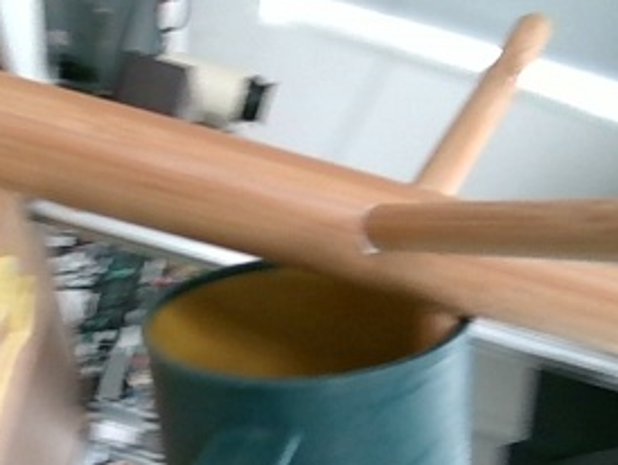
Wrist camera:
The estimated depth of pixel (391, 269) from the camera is 7.2 in.
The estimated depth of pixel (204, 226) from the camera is 7.1 in.
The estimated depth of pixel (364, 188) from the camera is 7.2 in.
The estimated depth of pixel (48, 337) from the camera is 44.3 in.
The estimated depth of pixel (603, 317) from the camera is 7.3 in.
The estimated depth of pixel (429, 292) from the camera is 7.4 in.
